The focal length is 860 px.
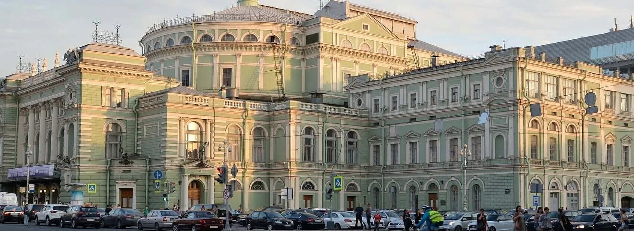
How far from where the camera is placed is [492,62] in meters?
69.2

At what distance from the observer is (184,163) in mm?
71488

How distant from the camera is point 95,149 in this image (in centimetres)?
7267

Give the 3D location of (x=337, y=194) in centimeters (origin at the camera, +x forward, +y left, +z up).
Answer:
(7768, -184, -711)

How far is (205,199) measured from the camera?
7317 centimetres

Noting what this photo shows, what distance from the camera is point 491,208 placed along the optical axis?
68431 millimetres

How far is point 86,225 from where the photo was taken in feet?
176

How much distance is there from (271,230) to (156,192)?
2328cm

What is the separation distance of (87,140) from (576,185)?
4114 cm

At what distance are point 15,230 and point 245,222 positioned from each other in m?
15.1

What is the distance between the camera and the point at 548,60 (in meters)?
71.1

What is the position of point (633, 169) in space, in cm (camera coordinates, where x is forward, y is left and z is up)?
(7838, -2881, -496)

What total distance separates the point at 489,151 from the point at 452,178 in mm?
4364

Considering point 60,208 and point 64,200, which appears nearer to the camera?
point 60,208

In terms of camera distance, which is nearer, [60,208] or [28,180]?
[60,208]

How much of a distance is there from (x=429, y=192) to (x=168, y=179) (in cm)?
2231

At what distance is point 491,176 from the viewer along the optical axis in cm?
6894

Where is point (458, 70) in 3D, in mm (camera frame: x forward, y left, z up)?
(71762, -11806, 3758)

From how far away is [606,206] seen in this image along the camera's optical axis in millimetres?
73122

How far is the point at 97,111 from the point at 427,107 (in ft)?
92.8
